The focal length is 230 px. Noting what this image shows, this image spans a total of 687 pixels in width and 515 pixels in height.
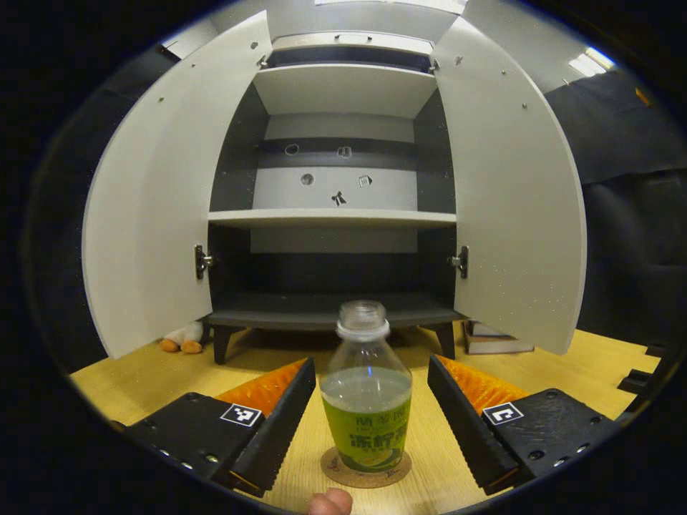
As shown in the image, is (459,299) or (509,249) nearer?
(509,249)

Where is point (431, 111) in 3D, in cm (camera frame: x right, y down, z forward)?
(21.1, -44.3, 46.4)

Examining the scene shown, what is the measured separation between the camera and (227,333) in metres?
0.369

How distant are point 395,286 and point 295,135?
23.82 inches

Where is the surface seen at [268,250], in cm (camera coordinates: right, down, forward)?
(-21.0, -2.2, 61.7)

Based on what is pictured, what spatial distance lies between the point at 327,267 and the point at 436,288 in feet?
0.963

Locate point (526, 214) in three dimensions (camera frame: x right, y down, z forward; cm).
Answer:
(21.2, -6.1, 20.6)

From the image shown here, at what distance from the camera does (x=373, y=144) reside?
0.621 m

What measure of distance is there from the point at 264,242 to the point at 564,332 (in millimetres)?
659

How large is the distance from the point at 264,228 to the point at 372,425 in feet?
1.869

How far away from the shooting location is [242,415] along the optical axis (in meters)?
0.067

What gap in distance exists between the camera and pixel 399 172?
0.633 metres

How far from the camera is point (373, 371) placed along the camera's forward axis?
125mm

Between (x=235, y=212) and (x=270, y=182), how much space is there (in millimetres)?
314

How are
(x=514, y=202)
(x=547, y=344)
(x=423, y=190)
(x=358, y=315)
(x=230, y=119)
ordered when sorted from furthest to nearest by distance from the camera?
(x=423, y=190), (x=230, y=119), (x=514, y=202), (x=547, y=344), (x=358, y=315)

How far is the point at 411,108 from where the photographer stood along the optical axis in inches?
21.59

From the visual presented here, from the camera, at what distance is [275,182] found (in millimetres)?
626

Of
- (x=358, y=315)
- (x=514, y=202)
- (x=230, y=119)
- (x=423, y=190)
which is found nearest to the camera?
(x=358, y=315)

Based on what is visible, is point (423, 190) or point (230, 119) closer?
point (230, 119)

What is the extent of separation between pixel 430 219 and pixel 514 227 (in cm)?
15.4

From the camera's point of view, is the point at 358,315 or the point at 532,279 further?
the point at 532,279

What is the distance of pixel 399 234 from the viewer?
612mm

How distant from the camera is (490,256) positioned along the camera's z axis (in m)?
0.284
